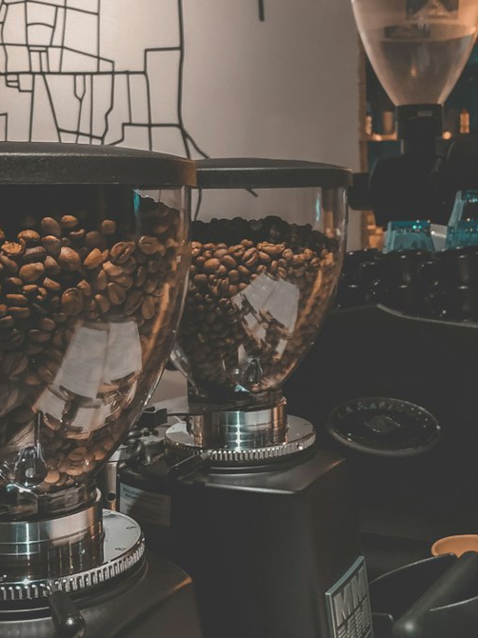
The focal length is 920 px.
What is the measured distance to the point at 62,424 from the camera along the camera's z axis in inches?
22.7

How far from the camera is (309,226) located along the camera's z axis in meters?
0.77

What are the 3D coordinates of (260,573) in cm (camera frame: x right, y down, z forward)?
(2, 18, 65)

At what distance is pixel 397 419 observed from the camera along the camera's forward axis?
1047 mm

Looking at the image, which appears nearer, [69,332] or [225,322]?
[69,332]

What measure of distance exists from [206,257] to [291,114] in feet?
6.64

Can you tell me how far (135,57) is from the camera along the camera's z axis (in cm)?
273

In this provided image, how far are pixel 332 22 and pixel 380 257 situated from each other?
1735 mm

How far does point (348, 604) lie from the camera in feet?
2.23

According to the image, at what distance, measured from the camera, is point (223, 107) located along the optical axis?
2720mm

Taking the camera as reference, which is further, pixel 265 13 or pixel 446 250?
pixel 265 13

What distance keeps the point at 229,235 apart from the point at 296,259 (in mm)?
59

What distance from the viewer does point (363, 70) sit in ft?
8.80

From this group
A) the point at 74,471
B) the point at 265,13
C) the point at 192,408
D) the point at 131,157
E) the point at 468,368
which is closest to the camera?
the point at 131,157

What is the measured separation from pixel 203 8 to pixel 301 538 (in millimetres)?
2306

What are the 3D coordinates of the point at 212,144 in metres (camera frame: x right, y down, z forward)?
(-0.08, -0.52, 2.75)

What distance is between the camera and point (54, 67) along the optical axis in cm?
277

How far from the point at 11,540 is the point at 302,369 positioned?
59cm

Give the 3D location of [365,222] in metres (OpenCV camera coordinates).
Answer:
(0.47, -0.36, 3.39)

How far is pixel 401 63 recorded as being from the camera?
1.51 metres

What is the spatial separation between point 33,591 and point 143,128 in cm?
238

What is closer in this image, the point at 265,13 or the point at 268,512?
the point at 268,512

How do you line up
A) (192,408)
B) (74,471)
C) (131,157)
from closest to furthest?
1. (131,157)
2. (74,471)
3. (192,408)
